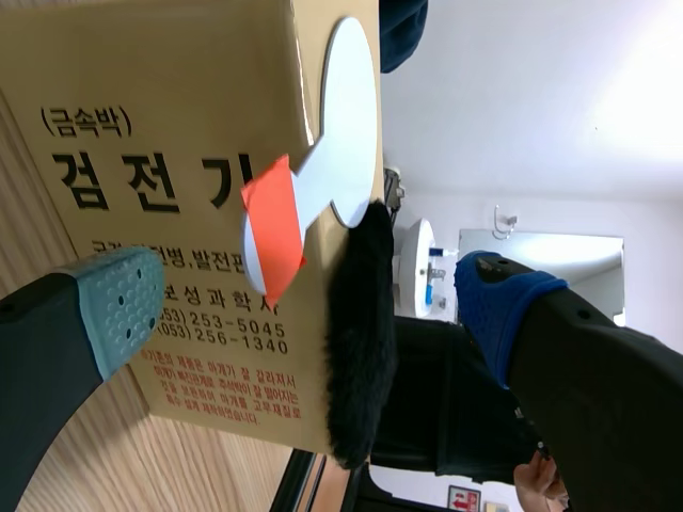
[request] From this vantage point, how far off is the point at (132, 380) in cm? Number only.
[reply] 20
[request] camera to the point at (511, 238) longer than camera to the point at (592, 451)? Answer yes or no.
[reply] Yes.
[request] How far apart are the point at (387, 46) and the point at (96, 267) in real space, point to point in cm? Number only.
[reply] 62
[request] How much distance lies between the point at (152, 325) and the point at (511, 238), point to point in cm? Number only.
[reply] 254
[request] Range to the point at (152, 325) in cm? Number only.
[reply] 11
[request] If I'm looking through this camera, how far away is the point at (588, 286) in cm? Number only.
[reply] 239
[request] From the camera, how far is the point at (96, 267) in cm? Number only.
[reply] 9
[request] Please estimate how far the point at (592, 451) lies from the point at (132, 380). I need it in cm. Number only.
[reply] 19
